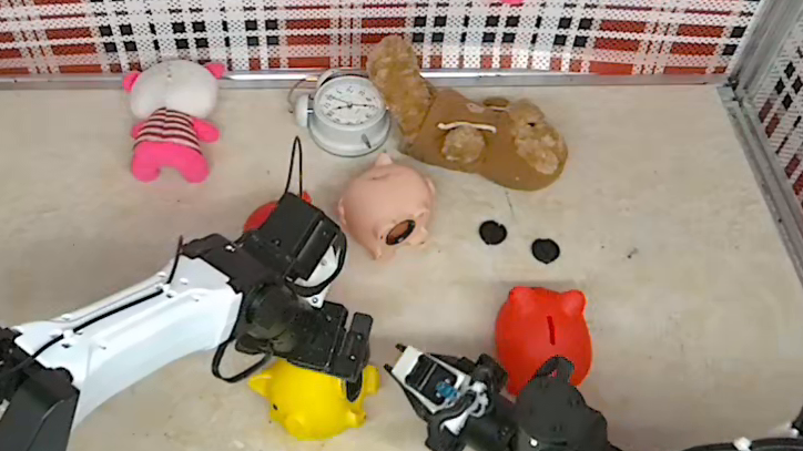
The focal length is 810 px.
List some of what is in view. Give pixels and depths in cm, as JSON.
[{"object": "brown teddy bear", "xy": [500, 141], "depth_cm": 104.4}, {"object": "white alarm clock", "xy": [343, 113], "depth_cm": 114.4}, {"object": "pink white plush pig", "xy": [172, 101], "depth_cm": 113.1}]
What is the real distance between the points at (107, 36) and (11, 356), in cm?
81.9
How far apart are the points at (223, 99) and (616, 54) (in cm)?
60.8
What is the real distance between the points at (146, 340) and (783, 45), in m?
1.046
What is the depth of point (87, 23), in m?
1.210
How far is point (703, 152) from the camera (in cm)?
117.1
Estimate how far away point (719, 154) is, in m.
1.163
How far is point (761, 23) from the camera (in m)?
1.187
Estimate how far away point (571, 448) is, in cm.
63.6
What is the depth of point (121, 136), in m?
1.163
